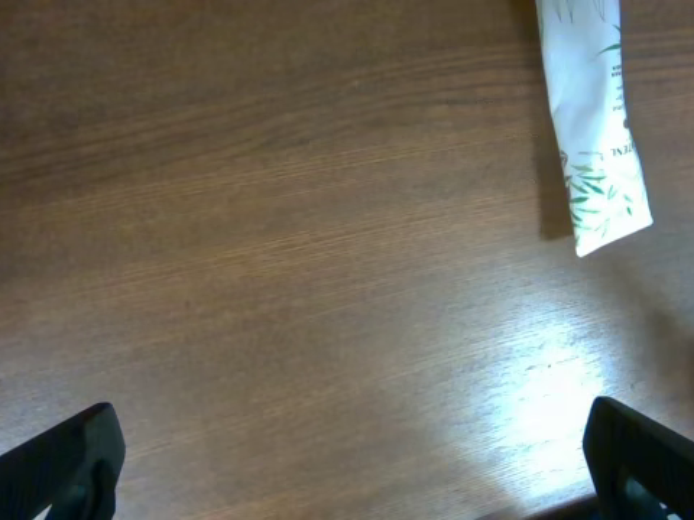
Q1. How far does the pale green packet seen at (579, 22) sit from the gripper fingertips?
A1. 12.8in

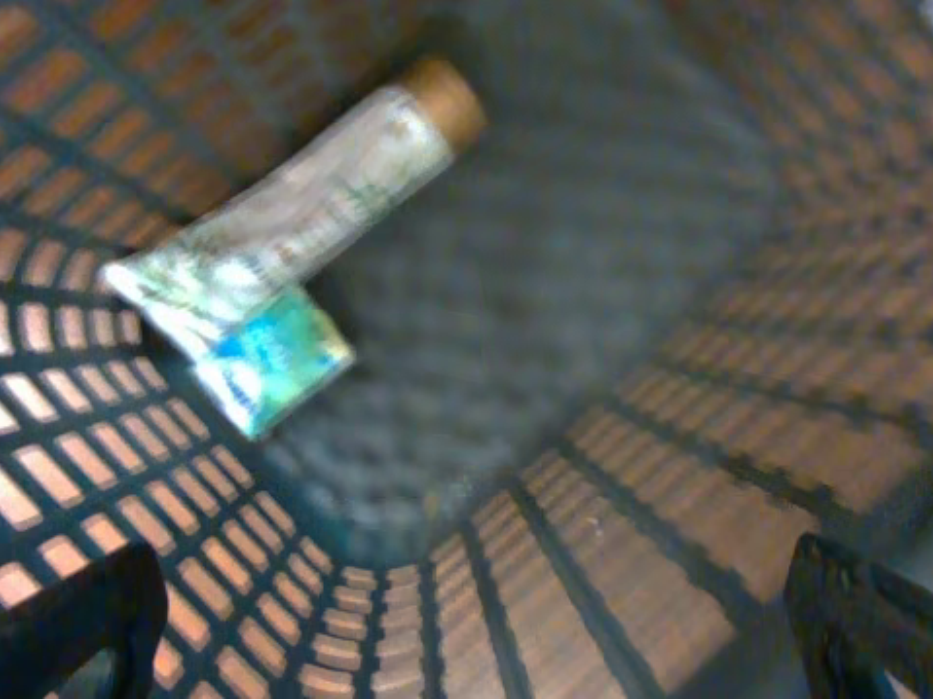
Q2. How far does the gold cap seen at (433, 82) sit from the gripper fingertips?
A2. 11.6in

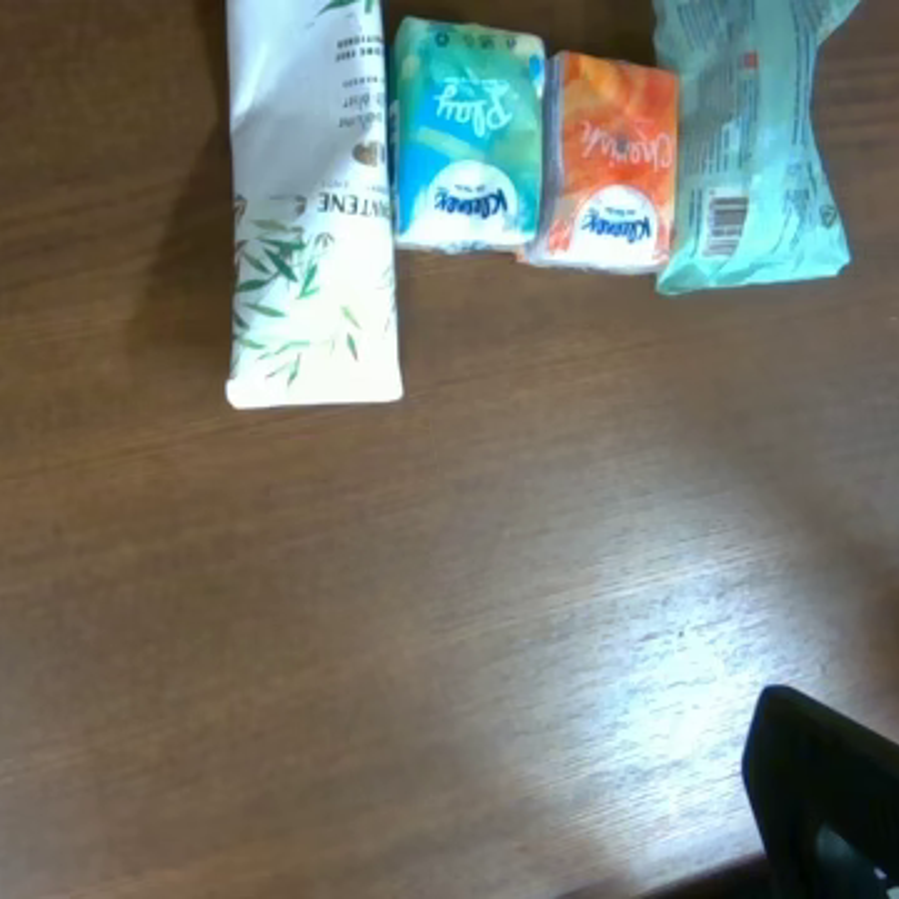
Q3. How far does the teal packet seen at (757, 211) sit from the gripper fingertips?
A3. 11.4in

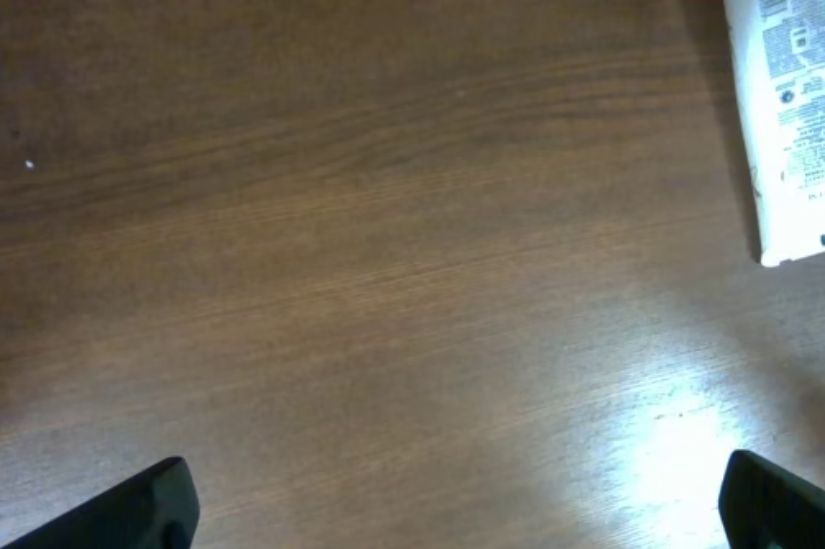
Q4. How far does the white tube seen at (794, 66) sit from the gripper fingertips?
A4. 13.9in

